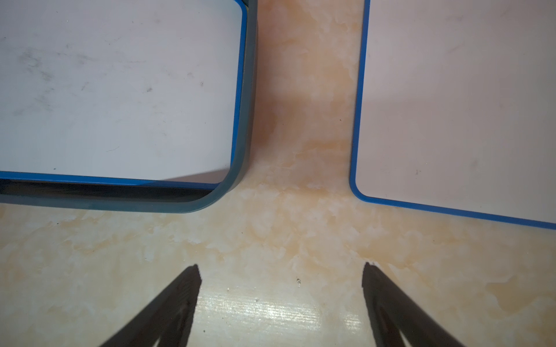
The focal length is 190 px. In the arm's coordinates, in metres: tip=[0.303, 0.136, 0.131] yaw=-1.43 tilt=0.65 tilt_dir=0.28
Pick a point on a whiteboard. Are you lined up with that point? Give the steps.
Whiteboard: at (454, 129)
Where the gripper would land if lowered vertically: (289, 240)
Gap right in the picture ≈ 0.180 m
Gap up in the picture ≈ 0.113 m
Picture right, in the arm's axes = (cos(yaw), sin(yaw)) = (cos(-1.43), sin(-1.43)) = (0.140, -0.990)
Picture up, in the arm's axes = (-sin(yaw), cos(yaw)) = (0.990, 0.140)
Move = gap right × picture right + gap up × picture up = 0.180 × (0.140, -0.990) + 0.113 × (0.990, 0.140) = (0.137, -0.162) m
Goal = tip + move = (0.303, 0.136) + (0.137, -0.162) = (0.440, -0.026) m
Length of the move = √(0.137² + (-0.162)²) = 0.212 m
Lined up (within 0.02 m)? 0.212 ≥ 0.02, so no
